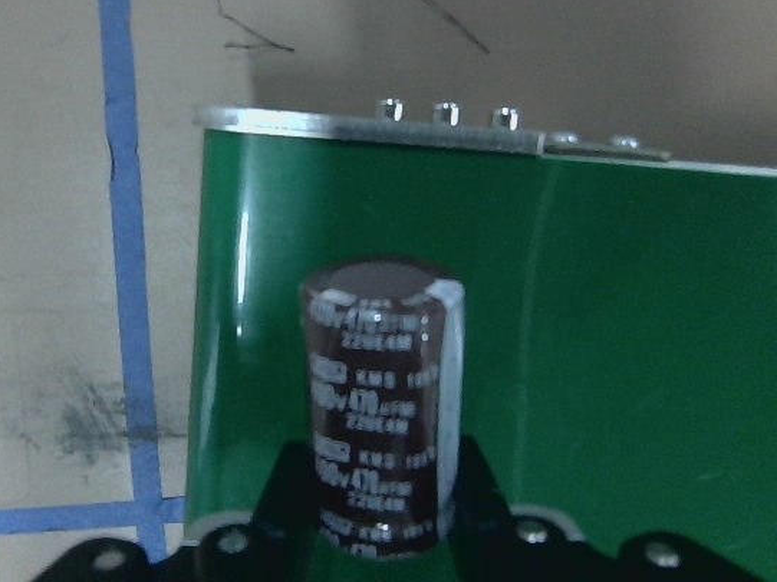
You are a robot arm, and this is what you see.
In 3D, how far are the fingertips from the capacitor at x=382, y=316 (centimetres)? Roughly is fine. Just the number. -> 6
